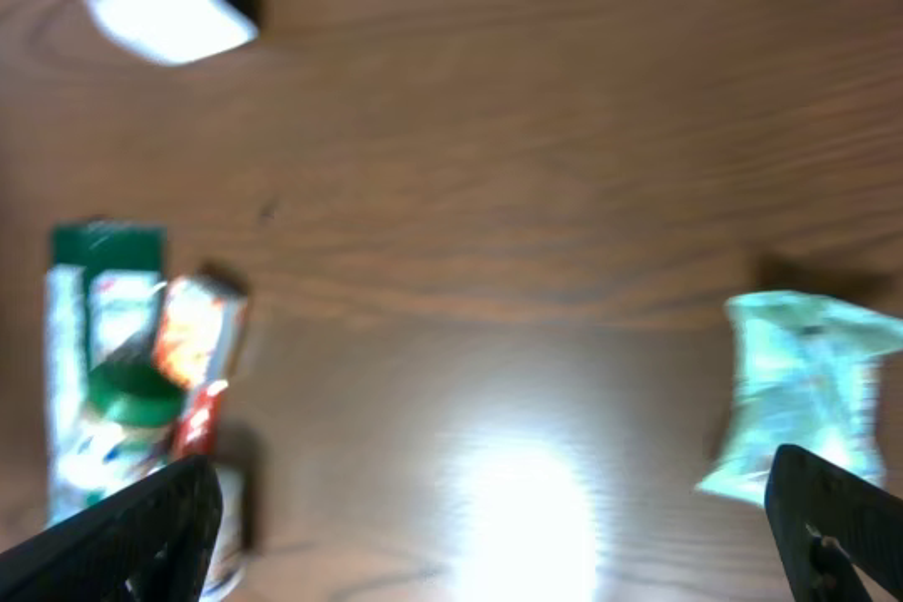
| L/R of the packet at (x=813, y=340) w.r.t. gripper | right |
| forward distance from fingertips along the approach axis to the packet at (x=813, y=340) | 17.9 cm |
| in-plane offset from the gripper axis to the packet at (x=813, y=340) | right 17.3 cm / down 6.7 cm |
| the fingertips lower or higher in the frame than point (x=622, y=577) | higher |
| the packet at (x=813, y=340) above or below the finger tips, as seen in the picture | above |
